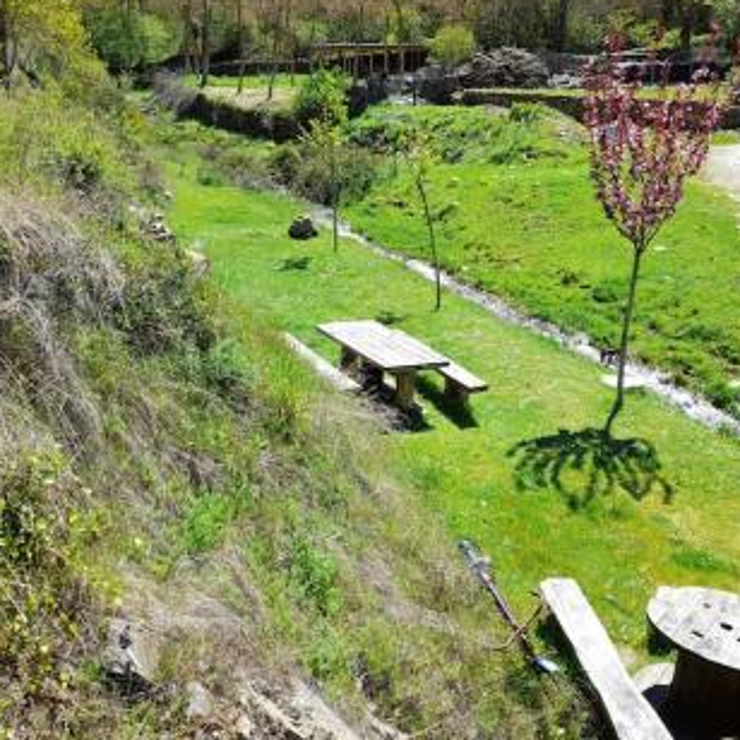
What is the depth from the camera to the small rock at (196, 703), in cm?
385.7
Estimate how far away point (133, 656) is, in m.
3.848
